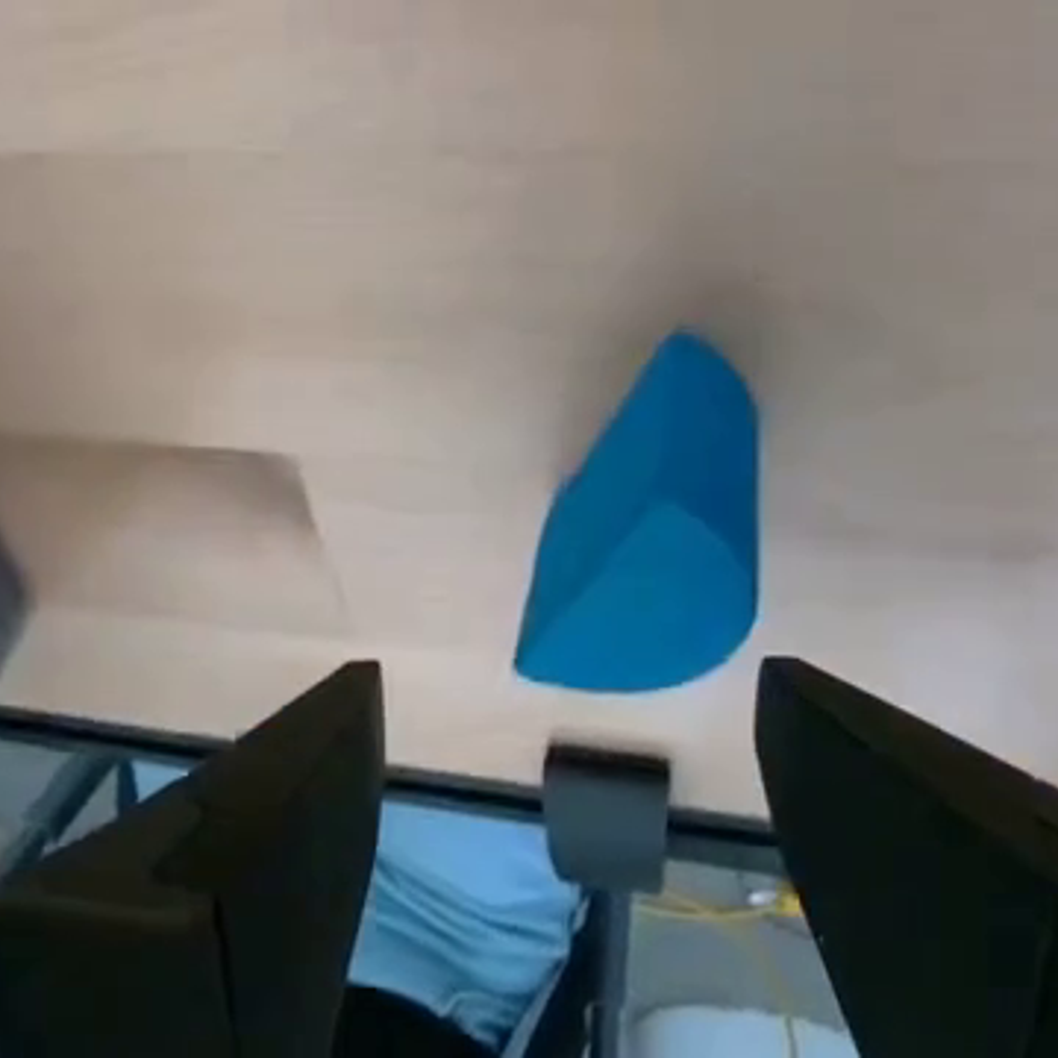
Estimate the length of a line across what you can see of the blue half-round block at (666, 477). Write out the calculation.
Real size ≈ 4.4 cm
Edge pixels: (624, 690), (695, 335)
Apparent size = √((695 - 624)² + (690 - 335)²) = 362 px
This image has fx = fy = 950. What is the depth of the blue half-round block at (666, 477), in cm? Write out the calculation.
Depth = focal length · real size / apparent size = 950 · 4.4 / 362 = 11.5 cm
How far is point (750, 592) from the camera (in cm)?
10.2
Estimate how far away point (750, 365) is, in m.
0.11
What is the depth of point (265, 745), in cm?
8.0
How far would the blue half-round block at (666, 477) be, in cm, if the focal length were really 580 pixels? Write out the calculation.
Depth = focal length · real size / apparent size = 580 · 4.4 / 362 = 7.0 cm
